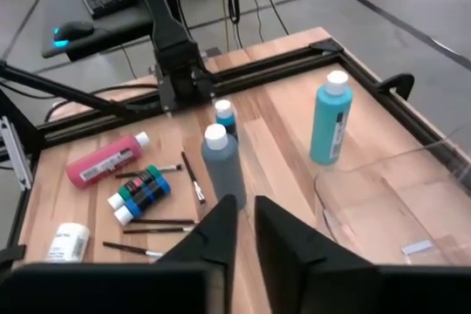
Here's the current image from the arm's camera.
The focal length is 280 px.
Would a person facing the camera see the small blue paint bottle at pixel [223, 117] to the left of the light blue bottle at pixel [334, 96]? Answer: no
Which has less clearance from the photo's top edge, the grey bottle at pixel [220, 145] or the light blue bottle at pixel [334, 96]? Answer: the light blue bottle
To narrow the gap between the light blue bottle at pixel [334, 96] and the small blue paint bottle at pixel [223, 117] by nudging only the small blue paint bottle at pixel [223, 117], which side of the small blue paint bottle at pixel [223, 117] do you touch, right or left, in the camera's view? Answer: left
